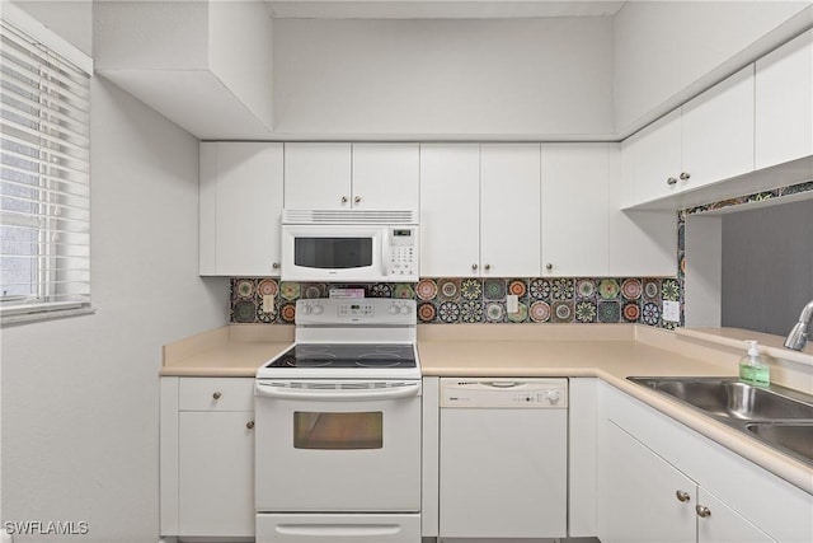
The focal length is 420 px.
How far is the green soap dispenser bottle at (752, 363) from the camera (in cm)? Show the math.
Edges: (754, 340), (754, 384)
Real size: about 16.3 cm
Size in the image = 384 - 340 = 44 px
Distance from the camera = focal length * real size / size in the image = 420 * 16.3 / 44 = 155.6 cm
